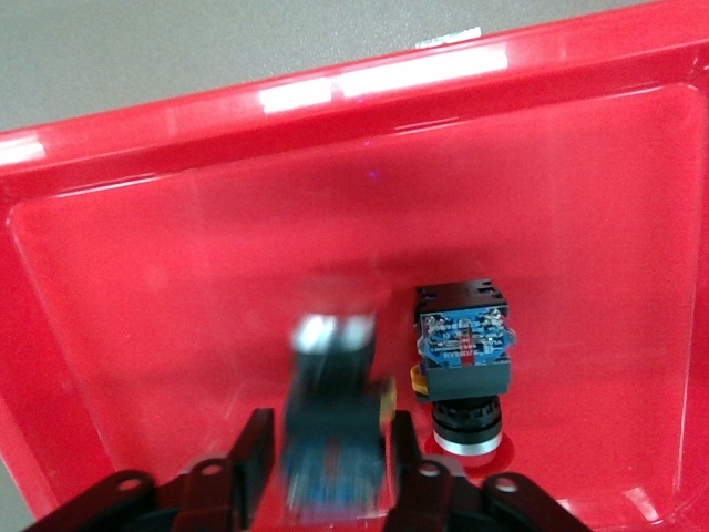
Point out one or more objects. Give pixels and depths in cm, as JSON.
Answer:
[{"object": "tray wall", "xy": [166, 134], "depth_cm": 15.6}]

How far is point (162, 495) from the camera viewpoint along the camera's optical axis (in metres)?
0.111

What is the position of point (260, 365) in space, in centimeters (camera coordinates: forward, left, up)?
(20.4, 4.6, -4.5)

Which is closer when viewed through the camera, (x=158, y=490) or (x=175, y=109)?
(x=158, y=490)

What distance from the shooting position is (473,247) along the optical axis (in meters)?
0.178

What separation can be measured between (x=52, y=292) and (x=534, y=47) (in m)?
0.220

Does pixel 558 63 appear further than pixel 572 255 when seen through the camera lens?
No

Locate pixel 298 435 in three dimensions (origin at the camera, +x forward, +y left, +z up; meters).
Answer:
(0.147, 0.020, -0.056)

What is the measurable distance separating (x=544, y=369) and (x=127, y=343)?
0.195 metres

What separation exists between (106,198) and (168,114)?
4.9 centimetres

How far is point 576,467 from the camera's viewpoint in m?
0.217

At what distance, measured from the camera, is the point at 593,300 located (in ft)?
0.605

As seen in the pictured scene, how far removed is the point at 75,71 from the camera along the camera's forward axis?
0.160m

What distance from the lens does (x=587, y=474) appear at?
0.716 ft

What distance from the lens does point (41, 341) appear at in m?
0.195

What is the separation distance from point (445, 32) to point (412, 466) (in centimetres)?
14.2

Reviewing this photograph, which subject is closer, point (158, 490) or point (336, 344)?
point (158, 490)

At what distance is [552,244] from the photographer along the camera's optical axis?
17.6cm
